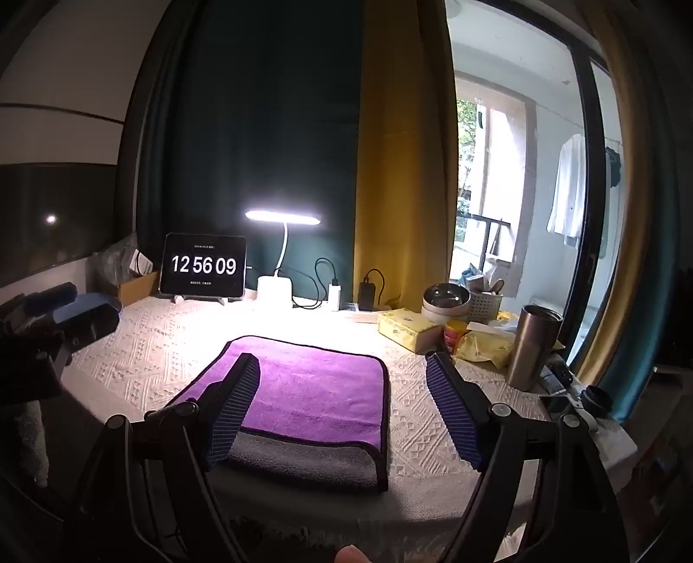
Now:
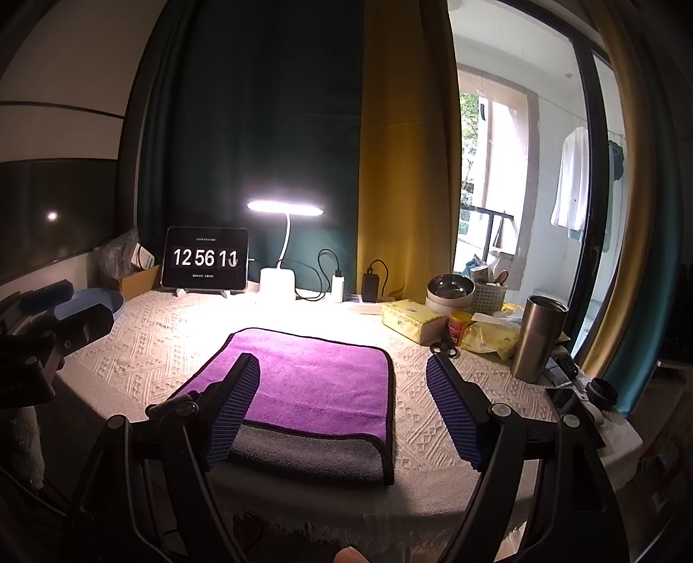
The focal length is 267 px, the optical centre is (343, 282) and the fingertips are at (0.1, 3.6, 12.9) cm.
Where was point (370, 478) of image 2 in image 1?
[365, 484]
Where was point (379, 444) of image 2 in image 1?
[373, 452]
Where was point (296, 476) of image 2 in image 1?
[292, 482]
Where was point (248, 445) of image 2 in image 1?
[245, 451]
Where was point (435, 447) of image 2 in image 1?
[429, 455]
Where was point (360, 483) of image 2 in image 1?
[354, 489]
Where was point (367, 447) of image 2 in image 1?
[362, 455]
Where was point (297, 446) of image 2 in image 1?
[293, 453]
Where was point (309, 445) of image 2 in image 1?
[305, 452]
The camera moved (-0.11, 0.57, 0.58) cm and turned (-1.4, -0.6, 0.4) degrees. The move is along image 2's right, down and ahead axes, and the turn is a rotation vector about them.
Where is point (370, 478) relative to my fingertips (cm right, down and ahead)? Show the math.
In image 1: (365, 484)
Lens distortion: too large to triangulate
Depth ≈ 21.1 cm
Right of the camera ≈ 2.8 cm
Down from the camera ≈ 19.4 cm
Offset = (right, down, depth) - fingertips = (2.8, 19.4, 21.1) - (0.1, 3.6, 12.9) = (2.7, 15.8, 8.2) cm
Between the fingers? no
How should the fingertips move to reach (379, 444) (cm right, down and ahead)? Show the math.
In image 1: (373, 452)
Lens distortion: too large to triangulate
Depth ≈ 25.7 cm
Right of the camera ≈ 4.0 cm
Down from the camera ≈ 18.1 cm
Offset = (right, down, depth) - fingertips = (4.0, 18.1, 25.7) - (0.1, 3.6, 12.9) = (3.9, 14.5, 12.8) cm
Between the fingers? no
